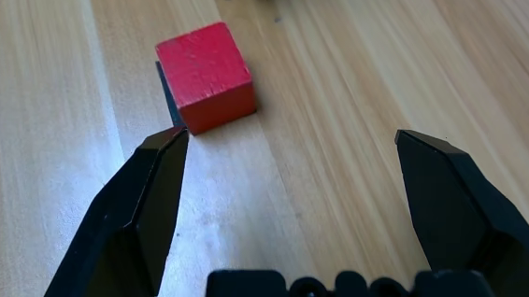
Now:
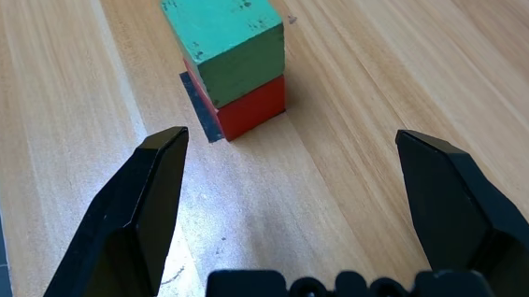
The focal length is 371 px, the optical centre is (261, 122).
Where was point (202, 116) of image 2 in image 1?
[172, 107]
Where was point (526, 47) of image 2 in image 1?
[509, 74]
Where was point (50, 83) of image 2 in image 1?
[24, 56]
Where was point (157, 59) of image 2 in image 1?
[135, 43]
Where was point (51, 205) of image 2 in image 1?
[11, 182]
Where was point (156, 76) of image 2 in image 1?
[132, 61]
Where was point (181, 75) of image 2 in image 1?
[157, 63]
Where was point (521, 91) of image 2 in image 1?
[495, 119]
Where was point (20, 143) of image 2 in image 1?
out of view
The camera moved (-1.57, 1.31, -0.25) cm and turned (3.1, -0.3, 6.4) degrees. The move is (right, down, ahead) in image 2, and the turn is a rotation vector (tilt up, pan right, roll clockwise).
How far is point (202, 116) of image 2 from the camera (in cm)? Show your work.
Same point in image 1: (172, 107)
Lens distortion: small
With the camera's turn undone = (172, 107) rotated by (-3.1, 0.3, -6.4) degrees = (174, 137)
Disparity in x = 174 − 202 = -28 px
Pixels from centre = 174 − 261 = -87 px
Depth = (focal length × move right − pixels from centre × move ahead) / disparity = (371 × (-1.57) − (-87) × (-0.25)) / (-28) = (-582.47 − 21.75) / (-28) = -604.22 / (-28) = 21.6 cm
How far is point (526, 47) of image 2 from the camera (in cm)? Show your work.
Same point in image 1: (509, 74)
Lens distortion: small
With the camera's turn undone = (509, 74) rotated by (-3.1, 0.3, -6.4) degrees = (504, 67)
Disparity in x = 504 − 526 = -22 px
Pixels from centre = 504 − 261 = 243 px
Depth = (focal length × move right − pixels from centre × move ahead) / disparity = (371 × (-1.57) − 243 × (-0.25)) / (-22) = (-582.47 − (-60.75)) / (-22) = -521.72 / (-22) = 23.7 cm
